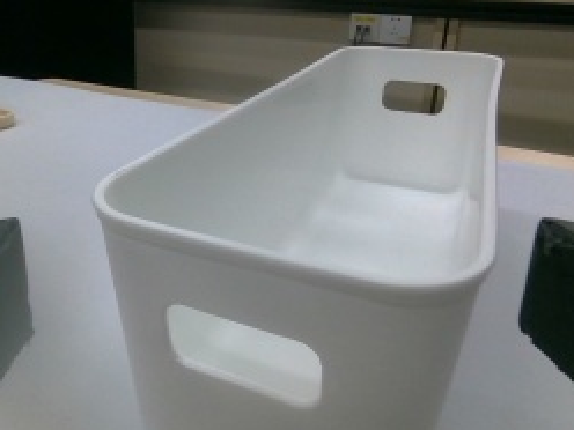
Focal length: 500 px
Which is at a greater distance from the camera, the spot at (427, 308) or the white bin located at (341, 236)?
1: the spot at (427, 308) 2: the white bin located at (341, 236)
2
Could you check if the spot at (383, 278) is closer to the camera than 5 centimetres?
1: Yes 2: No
2
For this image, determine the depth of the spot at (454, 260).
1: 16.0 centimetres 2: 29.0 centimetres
2
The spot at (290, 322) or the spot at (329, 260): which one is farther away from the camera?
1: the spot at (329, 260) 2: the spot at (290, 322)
1
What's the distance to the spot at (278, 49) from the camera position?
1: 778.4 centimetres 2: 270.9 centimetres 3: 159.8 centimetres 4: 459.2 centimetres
3
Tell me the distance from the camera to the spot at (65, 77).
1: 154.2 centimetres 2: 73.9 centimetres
1
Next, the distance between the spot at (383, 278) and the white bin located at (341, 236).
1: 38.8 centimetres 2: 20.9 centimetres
2
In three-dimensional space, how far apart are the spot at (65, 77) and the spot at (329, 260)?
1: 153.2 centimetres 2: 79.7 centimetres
1
